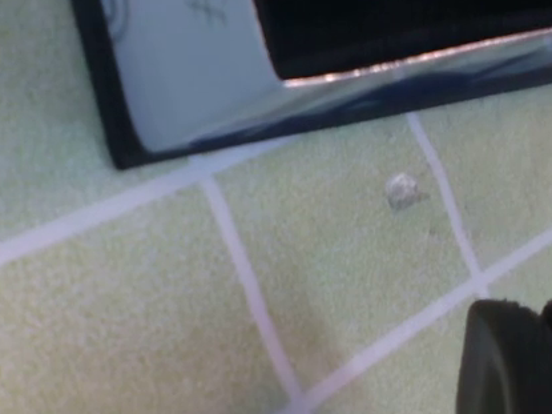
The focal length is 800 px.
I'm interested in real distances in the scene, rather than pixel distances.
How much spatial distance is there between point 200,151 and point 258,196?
1.5cm

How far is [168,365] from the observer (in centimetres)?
12.0

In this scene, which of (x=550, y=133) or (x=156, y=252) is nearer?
(x=156, y=252)

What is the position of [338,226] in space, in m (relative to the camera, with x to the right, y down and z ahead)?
(0.011, 0.004, 0.145)

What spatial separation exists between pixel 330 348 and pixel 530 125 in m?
0.076

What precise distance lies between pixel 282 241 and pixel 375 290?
2.1cm

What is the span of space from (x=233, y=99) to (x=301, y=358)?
55 millimetres

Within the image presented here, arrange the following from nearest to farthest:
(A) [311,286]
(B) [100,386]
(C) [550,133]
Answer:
(B) [100,386] < (A) [311,286] < (C) [550,133]

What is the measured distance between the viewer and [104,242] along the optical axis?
4.66 inches

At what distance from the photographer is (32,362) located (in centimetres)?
10.9

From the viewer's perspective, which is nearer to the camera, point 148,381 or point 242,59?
point 242,59

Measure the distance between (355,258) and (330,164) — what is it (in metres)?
0.018

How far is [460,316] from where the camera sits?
0.517 feet

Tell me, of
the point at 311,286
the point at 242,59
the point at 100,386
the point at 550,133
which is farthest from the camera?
the point at 550,133

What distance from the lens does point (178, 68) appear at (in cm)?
10.4

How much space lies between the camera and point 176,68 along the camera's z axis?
0.343 ft

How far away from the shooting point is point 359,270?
0.145 metres

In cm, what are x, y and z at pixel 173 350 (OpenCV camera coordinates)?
(-1.6, 2.2, 12.1)

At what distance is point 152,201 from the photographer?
124 millimetres

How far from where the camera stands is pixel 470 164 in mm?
168

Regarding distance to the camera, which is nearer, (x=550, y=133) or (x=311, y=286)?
(x=311, y=286)

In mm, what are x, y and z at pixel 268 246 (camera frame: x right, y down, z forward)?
(-1, 7, 135)

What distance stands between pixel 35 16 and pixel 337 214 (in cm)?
6.2
